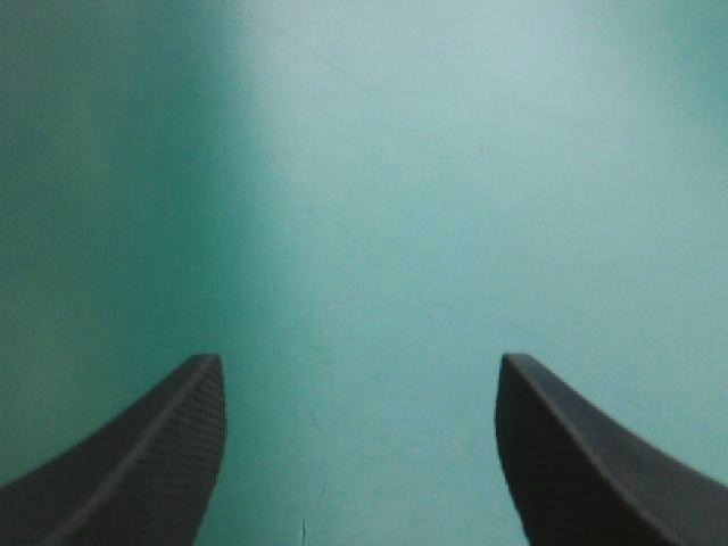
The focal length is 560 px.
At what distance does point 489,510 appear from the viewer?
21.4cm

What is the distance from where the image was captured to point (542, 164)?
0.350 metres

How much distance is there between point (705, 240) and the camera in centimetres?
31.3

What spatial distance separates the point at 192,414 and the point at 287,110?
0.987 ft

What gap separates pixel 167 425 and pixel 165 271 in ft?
0.670

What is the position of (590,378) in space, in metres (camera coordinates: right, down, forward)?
(0.103, 0.059, 0.253)

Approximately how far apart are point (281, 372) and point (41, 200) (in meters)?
0.171

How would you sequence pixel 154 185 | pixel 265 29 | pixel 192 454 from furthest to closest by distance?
pixel 265 29, pixel 154 185, pixel 192 454

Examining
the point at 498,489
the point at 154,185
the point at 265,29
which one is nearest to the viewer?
the point at 498,489

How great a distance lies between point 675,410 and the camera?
24.5cm

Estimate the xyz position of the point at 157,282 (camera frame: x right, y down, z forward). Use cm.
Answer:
(-9.9, 1.8, 27.6)

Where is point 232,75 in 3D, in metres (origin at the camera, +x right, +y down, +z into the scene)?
(-0.089, -0.120, 0.398)

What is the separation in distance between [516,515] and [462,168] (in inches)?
7.78

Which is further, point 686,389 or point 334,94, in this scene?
point 334,94

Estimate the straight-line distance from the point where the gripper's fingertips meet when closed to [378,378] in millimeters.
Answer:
131

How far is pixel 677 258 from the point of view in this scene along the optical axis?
0.303 metres

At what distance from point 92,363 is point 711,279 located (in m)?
0.304

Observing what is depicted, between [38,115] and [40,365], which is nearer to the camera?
[40,365]

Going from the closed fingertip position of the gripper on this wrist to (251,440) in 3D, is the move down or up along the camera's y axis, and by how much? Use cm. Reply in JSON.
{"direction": "down", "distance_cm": 4.7}

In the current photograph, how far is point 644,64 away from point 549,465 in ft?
1.411

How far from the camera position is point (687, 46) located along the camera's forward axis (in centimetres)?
46.0

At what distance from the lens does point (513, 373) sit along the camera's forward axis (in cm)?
10.7

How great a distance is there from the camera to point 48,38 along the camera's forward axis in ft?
1.367

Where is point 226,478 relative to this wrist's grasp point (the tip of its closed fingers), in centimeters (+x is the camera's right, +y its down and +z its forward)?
(-5.2, 5.8, 9.7)

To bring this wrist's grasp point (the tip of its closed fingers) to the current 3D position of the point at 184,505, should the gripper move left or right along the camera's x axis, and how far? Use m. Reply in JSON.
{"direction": "left", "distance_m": 0.031}

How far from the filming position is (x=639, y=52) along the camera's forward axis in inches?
17.66
